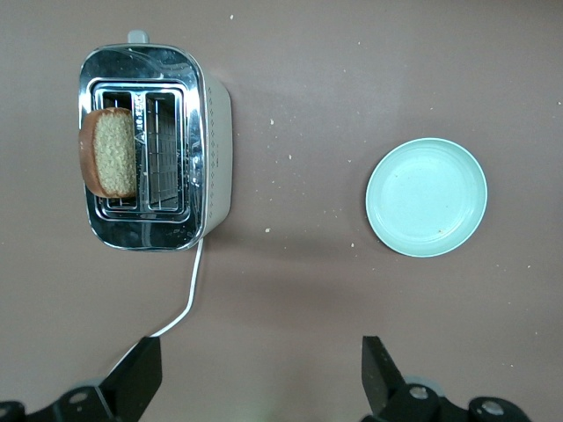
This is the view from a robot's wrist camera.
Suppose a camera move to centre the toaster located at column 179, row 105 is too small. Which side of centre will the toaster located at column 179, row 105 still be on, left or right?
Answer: Left.
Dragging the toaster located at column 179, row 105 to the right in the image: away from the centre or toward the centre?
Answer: Toward the centre.
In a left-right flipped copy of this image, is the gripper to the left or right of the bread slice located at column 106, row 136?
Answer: Left.
